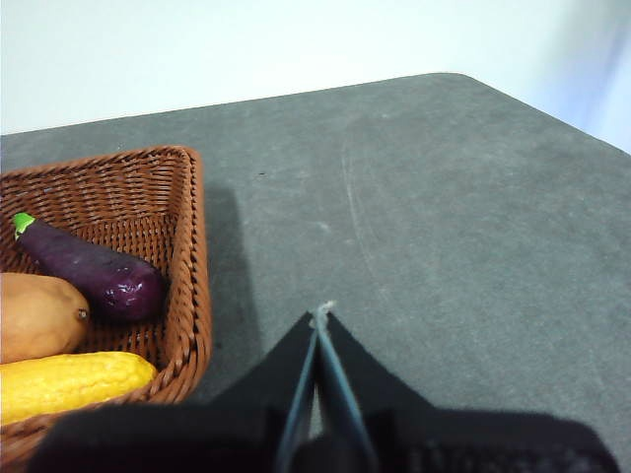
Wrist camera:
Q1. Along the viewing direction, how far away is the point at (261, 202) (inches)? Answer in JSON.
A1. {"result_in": 17.2}

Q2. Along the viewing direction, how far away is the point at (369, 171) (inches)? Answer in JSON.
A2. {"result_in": 18.9}

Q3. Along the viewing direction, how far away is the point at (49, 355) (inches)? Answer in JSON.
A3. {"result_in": 9.0}

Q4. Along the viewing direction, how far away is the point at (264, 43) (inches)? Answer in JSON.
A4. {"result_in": 26.1}

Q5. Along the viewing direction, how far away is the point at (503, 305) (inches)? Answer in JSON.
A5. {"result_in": 11.8}

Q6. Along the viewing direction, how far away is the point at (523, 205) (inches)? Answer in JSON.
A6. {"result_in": 15.8}

